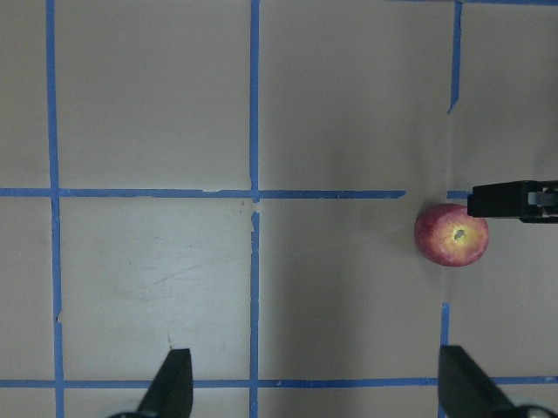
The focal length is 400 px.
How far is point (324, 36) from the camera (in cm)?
48.1
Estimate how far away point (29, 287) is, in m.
0.489
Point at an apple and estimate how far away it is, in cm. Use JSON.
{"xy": [450, 237], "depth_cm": 43.7}
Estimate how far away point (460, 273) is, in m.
0.506
